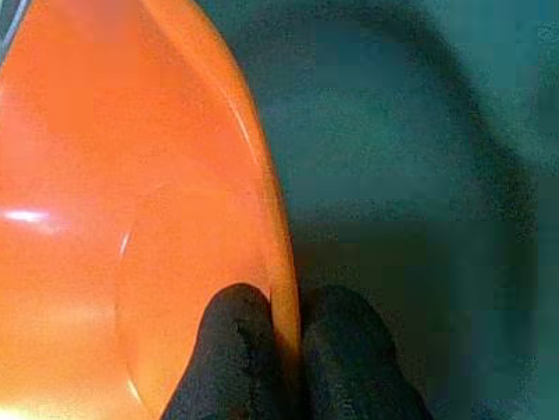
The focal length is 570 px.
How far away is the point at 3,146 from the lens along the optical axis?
19.3 centimetres

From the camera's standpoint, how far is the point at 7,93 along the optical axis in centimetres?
17.9

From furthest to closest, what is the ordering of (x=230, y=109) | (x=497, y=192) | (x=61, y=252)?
(x=61, y=252), (x=497, y=192), (x=230, y=109)

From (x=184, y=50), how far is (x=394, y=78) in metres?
0.061

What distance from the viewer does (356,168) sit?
14.5cm

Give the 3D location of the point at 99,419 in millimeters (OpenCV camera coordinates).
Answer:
(-62, 73, 187)

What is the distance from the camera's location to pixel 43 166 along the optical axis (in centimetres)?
19.4

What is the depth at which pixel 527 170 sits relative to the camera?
101mm

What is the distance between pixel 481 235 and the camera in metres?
0.112

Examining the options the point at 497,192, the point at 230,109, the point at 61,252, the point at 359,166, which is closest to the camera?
the point at 230,109

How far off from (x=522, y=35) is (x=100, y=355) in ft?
0.525

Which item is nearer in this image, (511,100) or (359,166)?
(511,100)

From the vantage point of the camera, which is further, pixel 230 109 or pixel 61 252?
pixel 61 252

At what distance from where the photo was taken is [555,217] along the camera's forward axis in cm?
9.7

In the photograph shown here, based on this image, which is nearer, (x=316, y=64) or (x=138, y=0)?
(x=138, y=0)

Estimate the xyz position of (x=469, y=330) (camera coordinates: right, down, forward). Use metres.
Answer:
(0.036, 0.023, 0.110)

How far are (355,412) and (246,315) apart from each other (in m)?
0.022

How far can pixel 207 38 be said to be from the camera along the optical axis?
8.9 centimetres

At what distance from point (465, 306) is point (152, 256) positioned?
98 mm

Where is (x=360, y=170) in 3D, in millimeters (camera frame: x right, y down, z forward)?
(20, -10, 144)

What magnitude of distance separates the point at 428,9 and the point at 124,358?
142 mm

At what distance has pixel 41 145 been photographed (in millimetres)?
190
